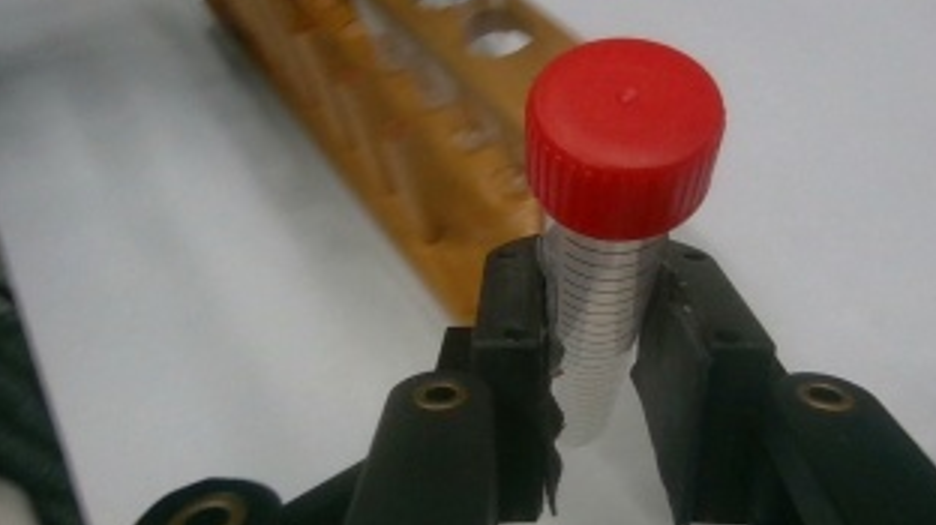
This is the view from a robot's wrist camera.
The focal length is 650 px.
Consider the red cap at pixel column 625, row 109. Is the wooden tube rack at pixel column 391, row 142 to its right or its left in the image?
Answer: left
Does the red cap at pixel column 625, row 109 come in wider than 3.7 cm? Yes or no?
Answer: no
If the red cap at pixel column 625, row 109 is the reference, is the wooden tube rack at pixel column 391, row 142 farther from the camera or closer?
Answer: farther
